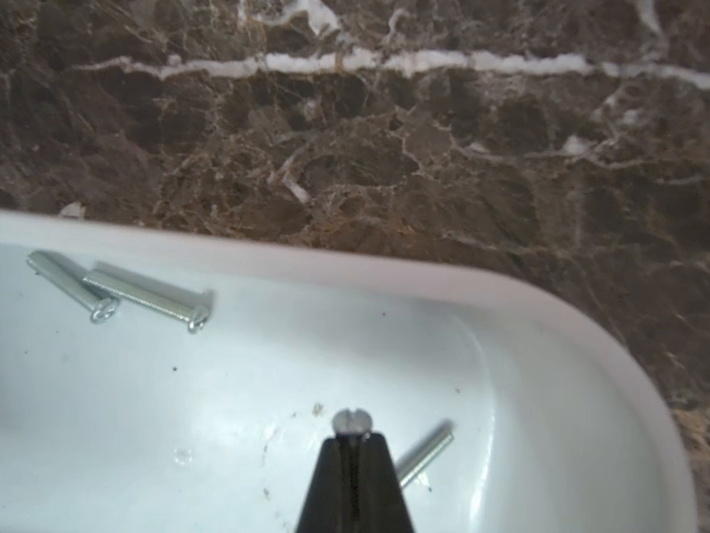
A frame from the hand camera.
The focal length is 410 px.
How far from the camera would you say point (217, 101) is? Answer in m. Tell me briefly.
In camera coordinates, point (217, 101) has a depth of 0.135 metres.

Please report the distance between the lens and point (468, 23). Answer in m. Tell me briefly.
Looking through the camera, point (468, 23) is about 0.130 metres away.

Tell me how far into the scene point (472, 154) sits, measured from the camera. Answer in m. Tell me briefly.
Along the camera's viewing axis, point (472, 154) is 0.136 metres out.

